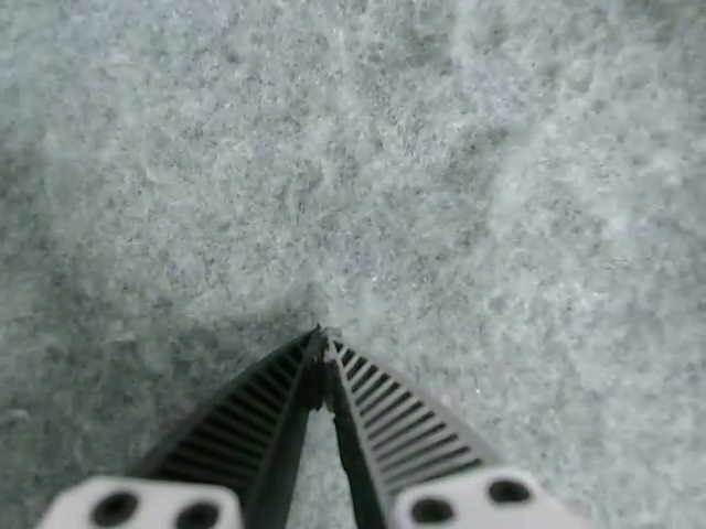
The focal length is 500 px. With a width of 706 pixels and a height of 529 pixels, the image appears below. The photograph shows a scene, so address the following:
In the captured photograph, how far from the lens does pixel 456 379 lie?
130 millimetres

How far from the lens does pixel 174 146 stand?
0.14m

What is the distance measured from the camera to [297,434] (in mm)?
104

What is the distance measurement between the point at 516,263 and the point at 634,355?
37mm

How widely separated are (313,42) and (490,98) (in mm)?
52

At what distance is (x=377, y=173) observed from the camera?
136 millimetres

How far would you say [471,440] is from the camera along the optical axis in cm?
8.8

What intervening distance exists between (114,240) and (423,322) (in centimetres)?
8.9

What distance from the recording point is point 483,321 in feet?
0.43

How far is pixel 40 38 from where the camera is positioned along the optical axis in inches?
5.84

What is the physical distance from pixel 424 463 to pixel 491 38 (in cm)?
11.3

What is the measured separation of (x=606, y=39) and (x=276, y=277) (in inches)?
4.35

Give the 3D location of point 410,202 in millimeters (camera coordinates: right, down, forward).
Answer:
(16, -17, 135)

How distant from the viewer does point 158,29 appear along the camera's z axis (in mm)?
145

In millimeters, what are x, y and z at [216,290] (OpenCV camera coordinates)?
(-38, 7, 137)

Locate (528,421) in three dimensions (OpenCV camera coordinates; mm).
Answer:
(45, 40, 127)

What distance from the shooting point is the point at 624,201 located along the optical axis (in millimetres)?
131
